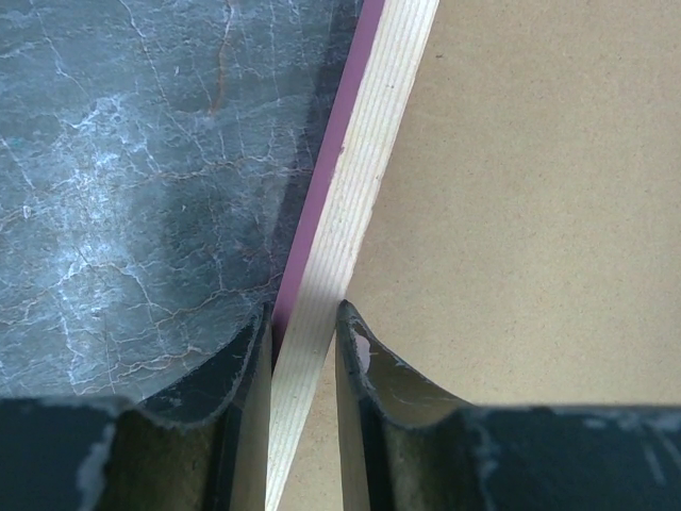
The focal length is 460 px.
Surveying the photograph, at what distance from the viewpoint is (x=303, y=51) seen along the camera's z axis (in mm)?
136

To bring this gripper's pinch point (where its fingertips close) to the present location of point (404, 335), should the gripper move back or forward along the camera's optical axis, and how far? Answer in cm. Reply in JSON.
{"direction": "forward", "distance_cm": 2.4}

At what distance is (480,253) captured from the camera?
175 millimetres

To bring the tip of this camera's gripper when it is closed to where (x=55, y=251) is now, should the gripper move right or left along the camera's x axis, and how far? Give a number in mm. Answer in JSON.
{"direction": "left", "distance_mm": 71}

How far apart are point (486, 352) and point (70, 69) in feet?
0.57

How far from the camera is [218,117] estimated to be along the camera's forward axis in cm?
13.3

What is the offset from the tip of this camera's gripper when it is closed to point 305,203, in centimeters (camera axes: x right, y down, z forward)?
(0.1, -3.5, -0.7)

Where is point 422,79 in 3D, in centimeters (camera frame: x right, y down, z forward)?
(2.6, -5.7, 15.1)

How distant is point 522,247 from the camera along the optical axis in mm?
180

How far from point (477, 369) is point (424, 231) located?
0.06 metres

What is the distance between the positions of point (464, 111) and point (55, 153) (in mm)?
128

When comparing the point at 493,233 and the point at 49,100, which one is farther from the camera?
the point at 493,233

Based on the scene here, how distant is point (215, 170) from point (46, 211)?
49mm

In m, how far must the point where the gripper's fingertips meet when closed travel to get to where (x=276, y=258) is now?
0.02

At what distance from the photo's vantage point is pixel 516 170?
170 mm

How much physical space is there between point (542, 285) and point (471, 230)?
4.2 centimetres

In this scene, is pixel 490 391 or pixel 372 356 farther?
pixel 490 391

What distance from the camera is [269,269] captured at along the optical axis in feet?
0.49

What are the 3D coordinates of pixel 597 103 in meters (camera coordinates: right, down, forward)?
(0.094, -0.056, 0.174)

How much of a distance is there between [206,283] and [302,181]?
0.04 meters

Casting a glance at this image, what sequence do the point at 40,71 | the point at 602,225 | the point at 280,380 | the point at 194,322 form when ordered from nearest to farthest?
the point at 280,380 < the point at 40,71 < the point at 194,322 < the point at 602,225

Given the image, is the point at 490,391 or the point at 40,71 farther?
the point at 490,391

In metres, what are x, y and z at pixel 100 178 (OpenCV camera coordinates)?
(-0.069, -0.022, 0.127)

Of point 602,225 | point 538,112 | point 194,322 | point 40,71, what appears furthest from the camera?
point 602,225

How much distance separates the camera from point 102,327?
137 mm

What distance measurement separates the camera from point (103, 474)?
30 mm

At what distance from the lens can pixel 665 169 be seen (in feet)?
0.63
